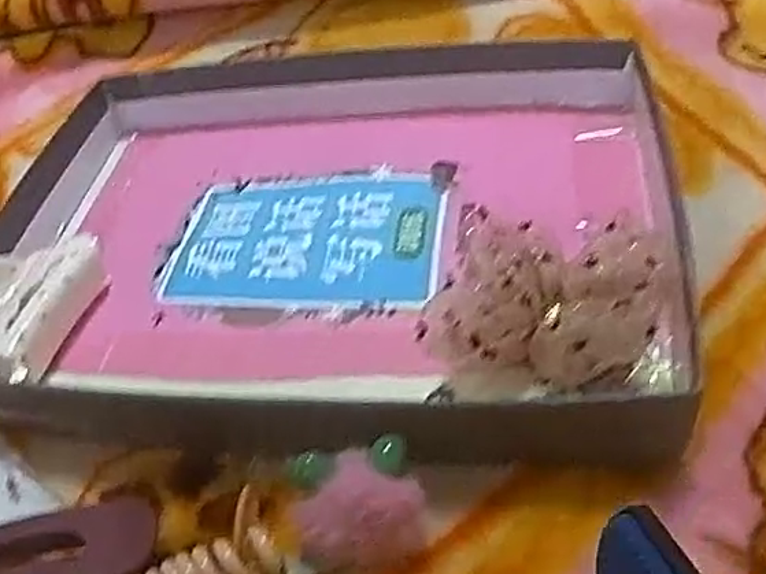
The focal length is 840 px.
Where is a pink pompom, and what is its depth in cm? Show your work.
Position in the image: (359, 522)
Endpoints: (290, 513), (423, 508)
Size in pixels = sqrt((423 - 290)^2 + (513 - 508)^2) = 133 px
Real size ≈ 4.1 cm
Depth = focal length * real size / size in pixels = 840 * 4.1 / 133 = 25.9 cm
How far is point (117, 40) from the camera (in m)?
0.59
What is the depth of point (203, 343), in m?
0.35
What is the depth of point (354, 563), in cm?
25.2
